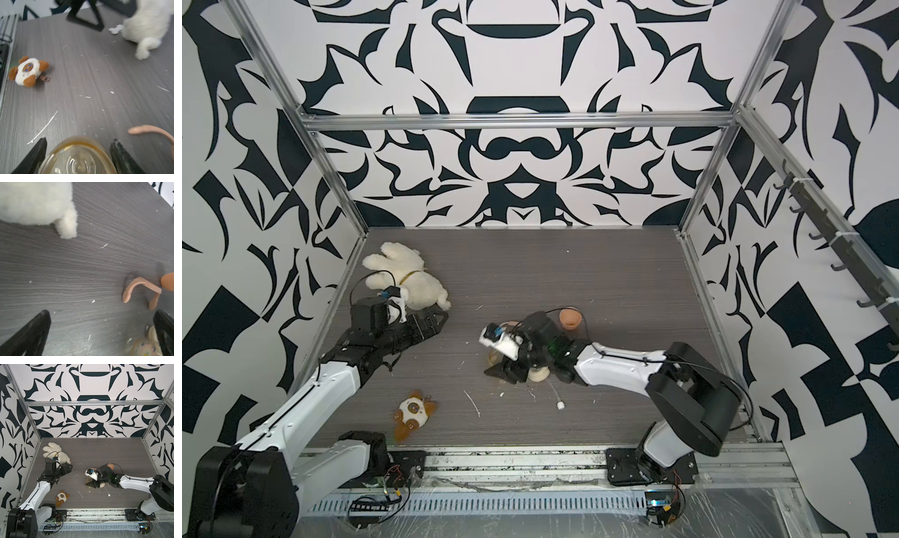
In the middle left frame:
- What's the fingertip-to-target distance if the target is the peach dome cap @ (172, 282)?
- 13.7 in
